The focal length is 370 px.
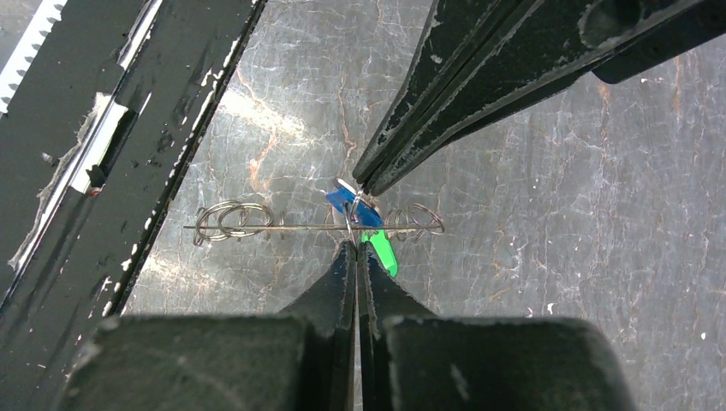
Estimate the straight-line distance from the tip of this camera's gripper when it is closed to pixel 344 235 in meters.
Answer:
0.16

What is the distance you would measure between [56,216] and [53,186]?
2.1 centimetres

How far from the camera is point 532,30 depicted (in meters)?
0.07

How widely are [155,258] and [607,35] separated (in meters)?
0.30

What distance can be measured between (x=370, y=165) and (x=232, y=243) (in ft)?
0.68

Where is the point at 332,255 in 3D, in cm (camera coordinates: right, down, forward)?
(-2.4, 4.1, 30.8)

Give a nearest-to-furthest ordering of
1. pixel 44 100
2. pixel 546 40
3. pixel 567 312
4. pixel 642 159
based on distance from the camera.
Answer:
pixel 546 40, pixel 44 100, pixel 567 312, pixel 642 159

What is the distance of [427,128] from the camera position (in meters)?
0.10

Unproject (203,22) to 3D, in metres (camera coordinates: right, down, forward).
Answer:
(-0.124, -0.144, 0.288)

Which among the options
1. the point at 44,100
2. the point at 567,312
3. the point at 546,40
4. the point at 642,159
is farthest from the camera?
the point at 642,159

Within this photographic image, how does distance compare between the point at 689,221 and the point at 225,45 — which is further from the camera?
the point at 689,221

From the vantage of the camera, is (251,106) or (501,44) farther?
(251,106)

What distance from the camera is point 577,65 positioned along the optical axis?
0.07 meters

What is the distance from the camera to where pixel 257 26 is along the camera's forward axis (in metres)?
0.30

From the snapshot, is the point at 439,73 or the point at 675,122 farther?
the point at 675,122

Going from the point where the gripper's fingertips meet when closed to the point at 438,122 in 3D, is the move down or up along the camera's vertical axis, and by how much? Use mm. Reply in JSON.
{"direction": "up", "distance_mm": 38}

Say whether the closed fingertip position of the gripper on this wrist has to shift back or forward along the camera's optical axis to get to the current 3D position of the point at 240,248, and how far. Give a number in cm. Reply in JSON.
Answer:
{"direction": "forward", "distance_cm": 14.1}

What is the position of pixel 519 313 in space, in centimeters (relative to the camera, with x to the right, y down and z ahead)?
(15.0, 10.1, 34.9)

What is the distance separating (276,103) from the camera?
301 mm

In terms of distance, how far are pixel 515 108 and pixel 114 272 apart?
285mm

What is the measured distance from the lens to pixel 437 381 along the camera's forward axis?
3.0cm

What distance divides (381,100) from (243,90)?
11.5 cm

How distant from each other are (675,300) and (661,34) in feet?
1.41

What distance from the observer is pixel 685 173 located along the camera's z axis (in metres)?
0.41

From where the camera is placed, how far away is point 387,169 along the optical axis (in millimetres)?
112

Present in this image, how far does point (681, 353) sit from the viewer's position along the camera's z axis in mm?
396

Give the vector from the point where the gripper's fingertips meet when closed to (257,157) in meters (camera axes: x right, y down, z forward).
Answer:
(-0.082, -0.056, 0.146)
